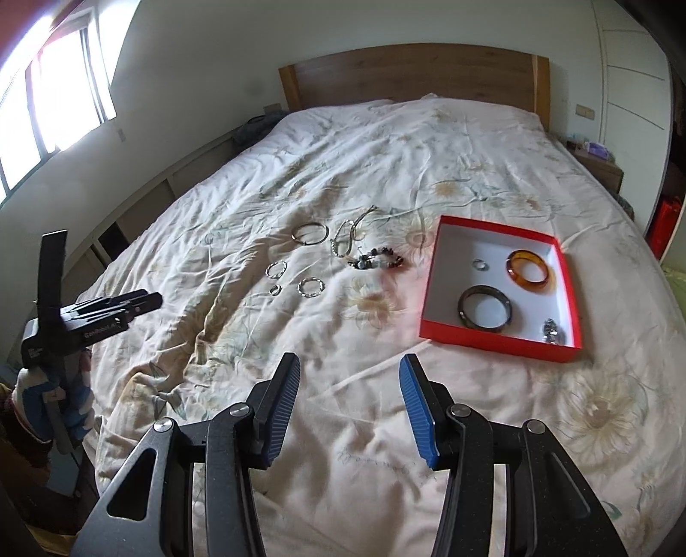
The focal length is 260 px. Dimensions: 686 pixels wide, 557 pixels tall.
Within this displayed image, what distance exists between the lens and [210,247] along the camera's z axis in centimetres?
51.2

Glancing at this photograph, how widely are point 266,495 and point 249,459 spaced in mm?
210

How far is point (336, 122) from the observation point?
121.0 centimetres

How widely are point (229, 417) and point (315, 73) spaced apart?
6.824 feet

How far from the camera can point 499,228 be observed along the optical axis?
36.4cm

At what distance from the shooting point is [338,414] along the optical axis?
0.26 metres

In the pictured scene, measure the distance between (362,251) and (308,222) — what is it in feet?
0.52

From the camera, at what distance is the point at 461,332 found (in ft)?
0.87

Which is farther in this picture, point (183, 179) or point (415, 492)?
point (183, 179)

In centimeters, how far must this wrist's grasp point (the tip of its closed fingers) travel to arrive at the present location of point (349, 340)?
19.8

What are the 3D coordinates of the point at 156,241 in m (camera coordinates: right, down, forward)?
(-0.597, -0.158, 0.649)

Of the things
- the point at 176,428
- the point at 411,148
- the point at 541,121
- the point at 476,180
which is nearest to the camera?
the point at 176,428

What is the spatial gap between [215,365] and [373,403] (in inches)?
8.96

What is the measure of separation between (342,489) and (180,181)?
190.5cm

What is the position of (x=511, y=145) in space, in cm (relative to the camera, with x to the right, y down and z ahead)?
(62.3, -56.4, 76.0)

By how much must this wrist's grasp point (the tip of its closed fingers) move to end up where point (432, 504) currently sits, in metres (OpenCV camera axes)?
(0.073, 0.152, 0.041)

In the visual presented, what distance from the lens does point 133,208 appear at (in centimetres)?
113.0

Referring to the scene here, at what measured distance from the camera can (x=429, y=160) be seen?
0.67 meters

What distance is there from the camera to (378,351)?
0.31m

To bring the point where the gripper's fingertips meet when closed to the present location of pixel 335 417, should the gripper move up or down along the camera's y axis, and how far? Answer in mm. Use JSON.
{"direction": "down", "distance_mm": 98}

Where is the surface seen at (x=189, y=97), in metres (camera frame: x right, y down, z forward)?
(-1.122, -1.365, 1.209)

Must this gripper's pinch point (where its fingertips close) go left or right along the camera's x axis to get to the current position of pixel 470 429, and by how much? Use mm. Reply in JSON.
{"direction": "right", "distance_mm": 37}

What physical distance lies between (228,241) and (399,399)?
1.540ft

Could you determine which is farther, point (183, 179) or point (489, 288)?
point (183, 179)

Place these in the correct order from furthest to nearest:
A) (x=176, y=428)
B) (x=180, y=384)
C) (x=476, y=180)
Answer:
(x=476, y=180) → (x=180, y=384) → (x=176, y=428)

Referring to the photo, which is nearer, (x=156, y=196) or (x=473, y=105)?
(x=473, y=105)

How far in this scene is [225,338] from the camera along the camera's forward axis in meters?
0.36
